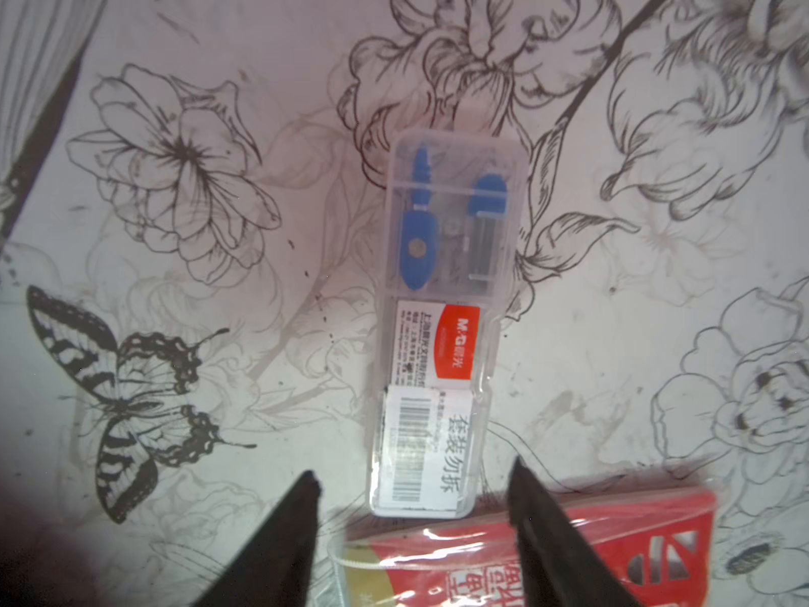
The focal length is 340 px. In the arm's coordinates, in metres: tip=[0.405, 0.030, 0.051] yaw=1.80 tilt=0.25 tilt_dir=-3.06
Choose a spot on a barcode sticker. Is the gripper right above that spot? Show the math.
Barcode sticker: pixel (425, 414)
Where the gripper would land: (407, 430)
Offset right in the picture ≈ 0.005 m
Offset up in the picture ≈ 0.006 m
Picture right, in the arm's axes = (cos(yaw), sin(yaw)) = (cos(1.80), sin(1.80)) = (-0.227, 0.974)
Picture up, in the arm's axes = (-sin(yaw), cos(yaw)) = (-0.974, -0.227)
Move = offset right * picture right + offset up * picture up = 0.005 * (-0.227, 0.974) + 0.006 * (-0.974, -0.227) = (-0.007, 0.004) m
New position = tip + move = (0.405, 0.030) + (-0.007, 0.004) = (0.398, 0.034) m
Distance to move = sqrt((-0.007)^2 + 0.004^2) = 0.008 m
Lined up (within 0.02 m)? 0.008 < 0.02, so yes
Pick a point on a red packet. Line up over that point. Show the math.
Red packet: pixel (448, 563)
Where the gripper would land: (407, 430)
Offset right in the picture ≈ 0.017 m
Offset up in the picture ≈ -0.067 m
Picture right, in the arm's axes = (cos(yaw), sin(yaw)) = (cos(1.80), sin(1.80)) = (-0.227, 0.974)
Picture up, in the arm's axes = (-sin(yaw), cos(yaw)) = (-0.974, -0.227)
Move = offset right * picture right + offset up * picture up = 0.017 * (-0.227, 0.974) + (-0.067) * (-0.974, -0.227) = (0.061, 0.032) m
New position = tip + move = (0.405, 0.030) + (0.061, 0.032) = (0.466, 0.062) m
Distance to move = sqrt(0.061^2 + 0.032^2) = 0.069 m
Lined up before moving (within 0.02 m)? 0.069 >= 0.02, so no
